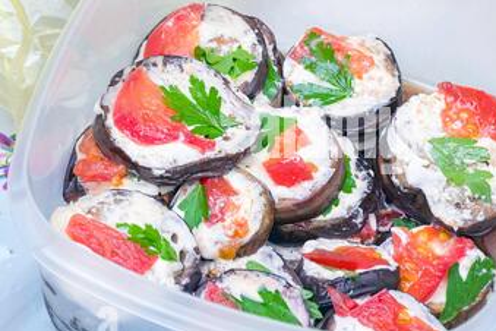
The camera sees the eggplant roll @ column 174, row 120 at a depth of 24.5 inches.
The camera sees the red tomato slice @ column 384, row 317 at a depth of 23.6 inches.
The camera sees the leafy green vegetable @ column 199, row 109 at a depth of 24.7 inches.
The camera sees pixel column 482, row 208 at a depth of 25.4 inches.
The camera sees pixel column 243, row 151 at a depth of 24.7 inches.
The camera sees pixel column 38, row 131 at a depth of 24.4 inches.
